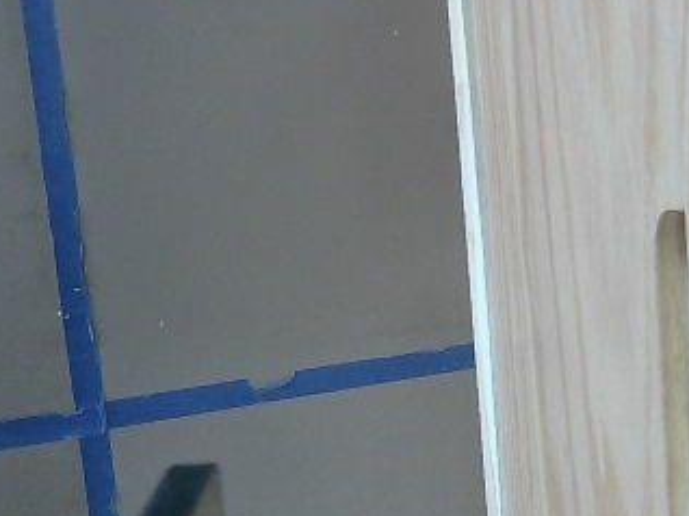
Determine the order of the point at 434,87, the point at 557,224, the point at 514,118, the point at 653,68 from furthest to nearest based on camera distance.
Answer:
the point at 434,87
the point at 514,118
the point at 557,224
the point at 653,68

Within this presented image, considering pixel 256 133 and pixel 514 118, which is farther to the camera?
pixel 256 133

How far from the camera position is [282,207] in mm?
367

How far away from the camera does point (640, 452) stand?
0.257m

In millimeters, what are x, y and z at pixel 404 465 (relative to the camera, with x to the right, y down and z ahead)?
(23, 78, 384)

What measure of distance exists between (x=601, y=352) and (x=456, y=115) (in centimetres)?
13.1

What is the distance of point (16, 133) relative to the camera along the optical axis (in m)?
0.348

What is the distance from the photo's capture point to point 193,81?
14.05 inches

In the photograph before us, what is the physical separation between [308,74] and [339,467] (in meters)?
0.144

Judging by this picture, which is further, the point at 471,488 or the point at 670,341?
the point at 471,488

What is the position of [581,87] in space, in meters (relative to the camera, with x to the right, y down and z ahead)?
(0.064, -0.046, 0.270)

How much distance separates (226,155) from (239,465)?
11.1cm

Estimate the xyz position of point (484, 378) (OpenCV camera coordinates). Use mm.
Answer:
(53, 45, 378)

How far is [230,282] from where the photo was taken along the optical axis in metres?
0.366

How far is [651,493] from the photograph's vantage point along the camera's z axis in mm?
254

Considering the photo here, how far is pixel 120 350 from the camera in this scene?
1.185 ft

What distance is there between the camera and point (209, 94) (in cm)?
35.8

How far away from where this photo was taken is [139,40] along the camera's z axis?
1.156ft

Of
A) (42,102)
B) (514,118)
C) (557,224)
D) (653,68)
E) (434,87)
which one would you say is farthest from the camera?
(434,87)

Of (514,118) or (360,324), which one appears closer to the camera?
(514,118)

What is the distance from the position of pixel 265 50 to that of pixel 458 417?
15.3 cm

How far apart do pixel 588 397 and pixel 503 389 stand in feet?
0.249

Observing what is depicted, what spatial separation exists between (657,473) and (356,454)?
15.2 centimetres
